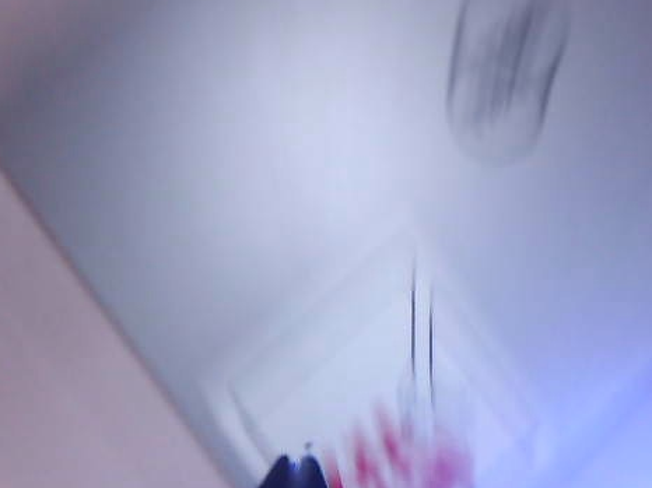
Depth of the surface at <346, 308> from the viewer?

21.5 centimetres

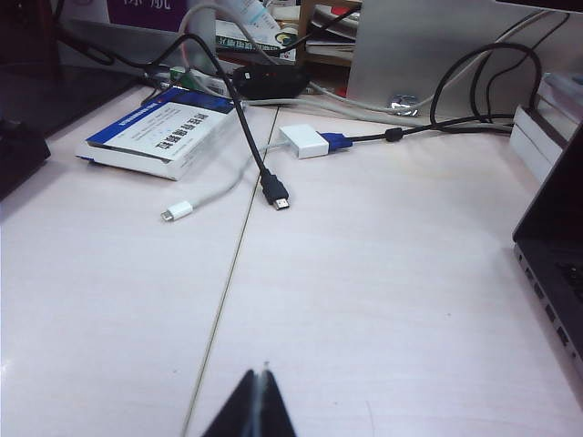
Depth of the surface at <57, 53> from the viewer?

54.5 centimetres

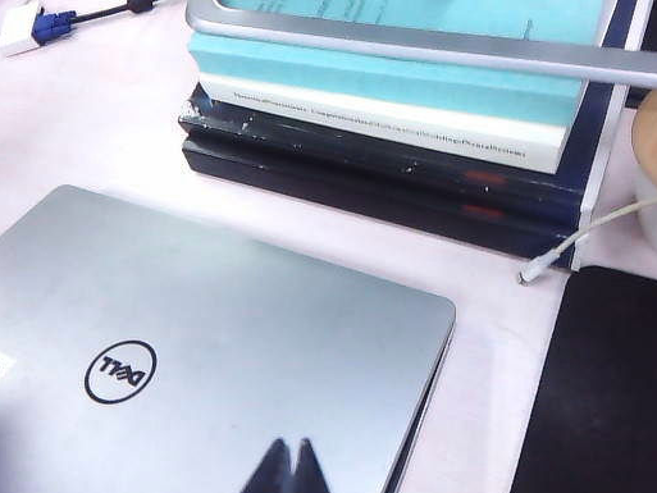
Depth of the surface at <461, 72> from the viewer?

32.8 centimetres

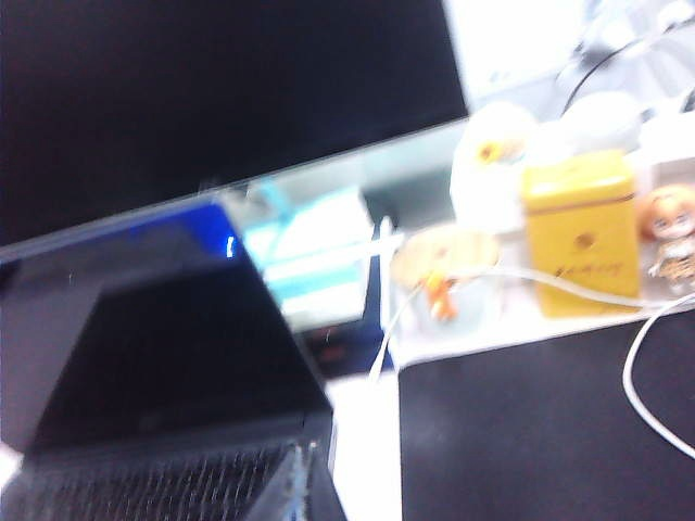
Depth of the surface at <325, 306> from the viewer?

47.7 centimetres

